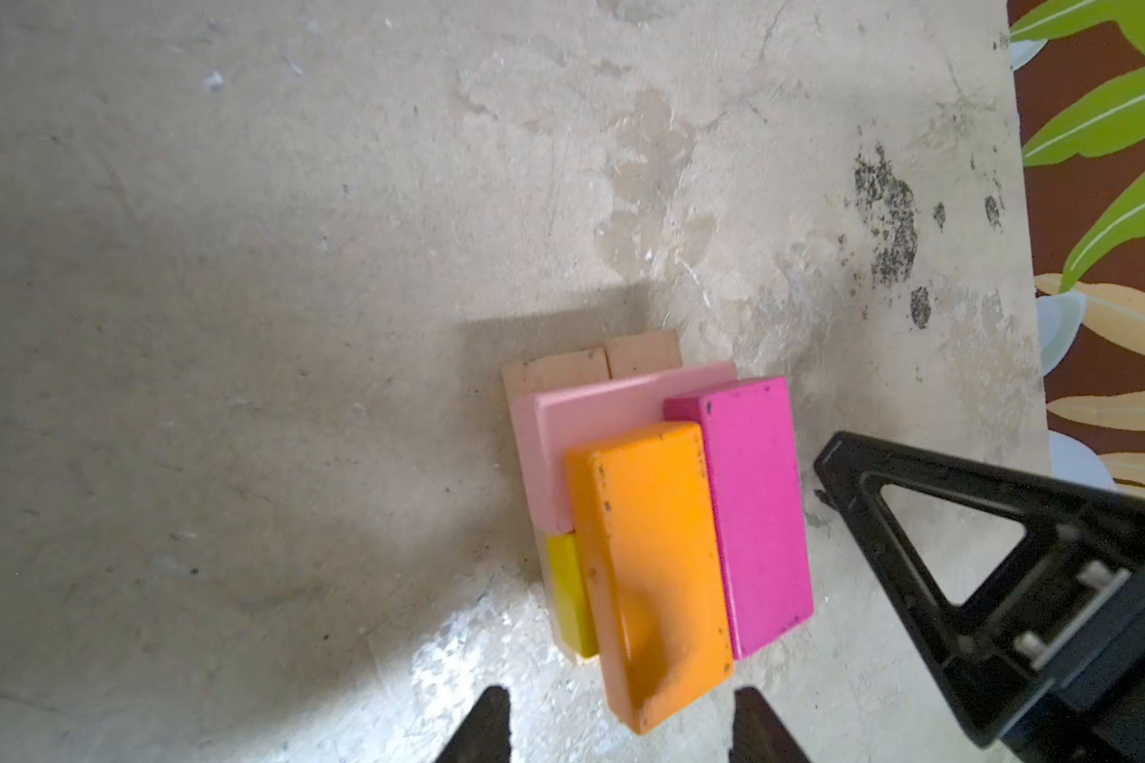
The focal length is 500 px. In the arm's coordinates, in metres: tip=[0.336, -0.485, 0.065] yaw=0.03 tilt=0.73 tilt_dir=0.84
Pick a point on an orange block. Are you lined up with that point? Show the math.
Orange block: at (646, 536)
Where the gripper would land if lowered straight down: (520, 643)
Error right in the image ≈ 0.008 m
Error up in the image ≈ 0.032 m
Image right, in the arm's axes = (cos(yaw), sin(yaw)) = (cos(0.03), sin(0.03)) = (1.000, 0.030)
Image up, in the arm's axes = (-sin(yaw), cos(yaw)) = (-0.030, 1.000)
Move = error right · image right + error up · image up = 0.008 · (1.000, 0.030) + 0.032 · (-0.030, 1.000) = (0.007, 0.032) m
New position = tip + move = (0.336, -0.485) + (0.007, 0.032) = (0.343, -0.453) m
Length of the move = √(0.007² + 0.032²) = 0.033 m
Lined up (within 0.02 m)? 0.033 ≥ 0.02, so no
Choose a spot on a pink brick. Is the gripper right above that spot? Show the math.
Pink brick: at (744, 410)
Where the gripper would land if lowered straight down: (520, 643)
Error right in the image ≈ 0.036 m
Error up in the image ≈ 0.057 m
Image right, in the arm's axes = (cos(yaw), sin(yaw)) = (cos(0.03), sin(0.03)) = (1.000, 0.030)
Image up, in the arm's axes = (-sin(yaw), cos(yaw)) = (-0.030, 1.000)
Move = error right · image right + error up · image up = 0.036 · (1.000, 0.030) + 0.057 · (-0.030, 1.000) = (0.034, 0.058) m
New position = tip + move = (0.336, -0.485) + (0.034, 0.058) = (0.370, -0.427) m
Length of the move = √(0.034² + 0.058²) = 0.067 m
Lined up (within 0.02 m)? 0.067 ≥ 0.02, so no
